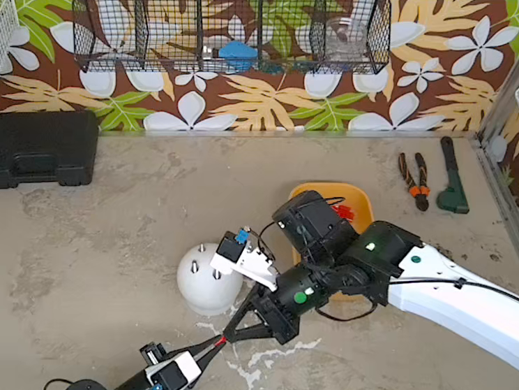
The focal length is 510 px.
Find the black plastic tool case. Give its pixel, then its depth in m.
(45, 147), 1.206 m
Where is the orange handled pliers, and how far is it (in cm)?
(420, 192), 111.0 cm
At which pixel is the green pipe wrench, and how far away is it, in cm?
(453, 198), 110.2 cm
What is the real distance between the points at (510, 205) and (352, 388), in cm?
60.6
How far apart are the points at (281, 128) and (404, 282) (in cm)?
77.5
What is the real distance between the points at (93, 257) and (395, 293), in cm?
65.3
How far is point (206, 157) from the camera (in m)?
1.195
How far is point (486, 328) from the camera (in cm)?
47.8
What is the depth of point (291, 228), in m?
0.622
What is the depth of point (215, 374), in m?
0.874
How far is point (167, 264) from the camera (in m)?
1.012
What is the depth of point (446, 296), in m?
0.503
